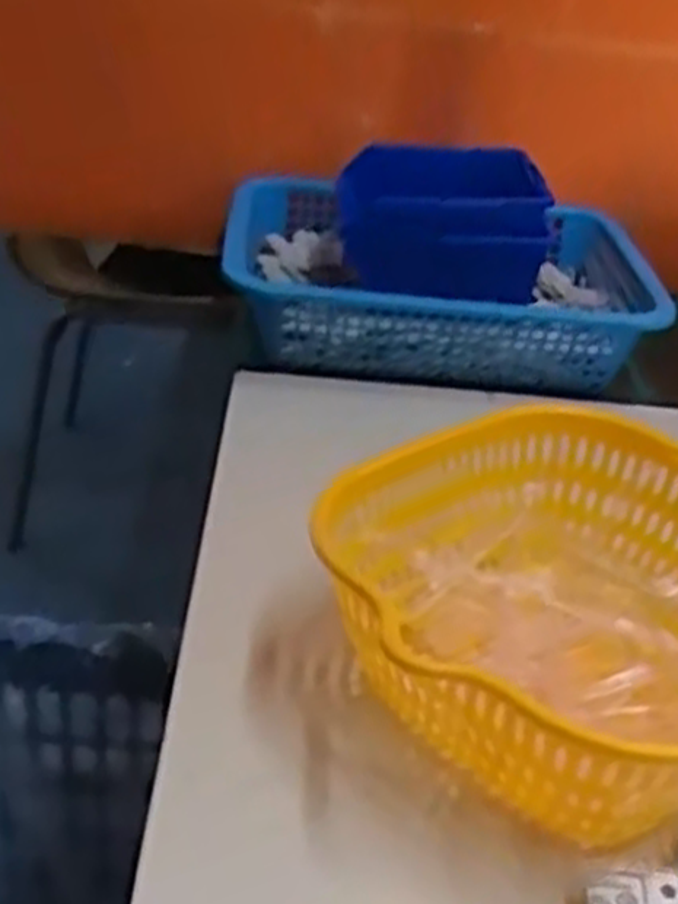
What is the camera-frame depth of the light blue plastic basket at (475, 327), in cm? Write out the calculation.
Edges: (220, 260), (677, 311)
Real span parallel to the image plane ≈ 32.0 cm
Span in pixels = sqrt((677 - 220)^2 + (311 - 260)^2) = 460 px
Focal length ≈ 1130 px
Distance = focal length * real span / span in pixels = 1130 * 32.0 / 460 = 78.6 cm
